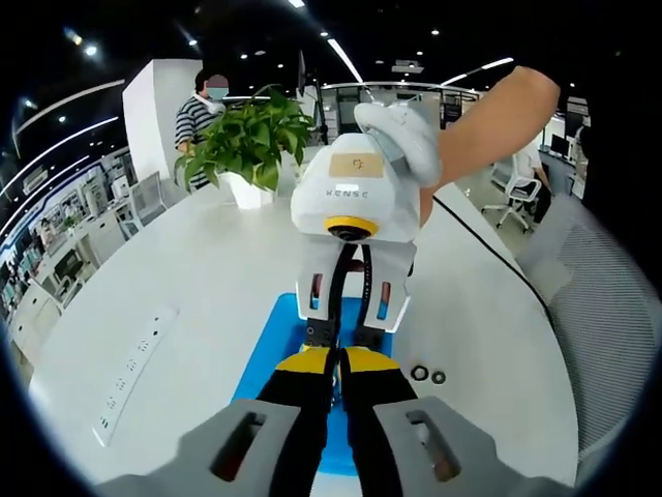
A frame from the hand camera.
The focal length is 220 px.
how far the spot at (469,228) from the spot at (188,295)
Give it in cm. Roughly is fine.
56
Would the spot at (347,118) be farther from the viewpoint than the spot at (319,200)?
Yes
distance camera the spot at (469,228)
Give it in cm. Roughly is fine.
39
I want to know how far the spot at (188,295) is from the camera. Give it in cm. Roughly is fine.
31
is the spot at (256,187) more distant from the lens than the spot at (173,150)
No
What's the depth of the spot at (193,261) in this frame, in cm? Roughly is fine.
40
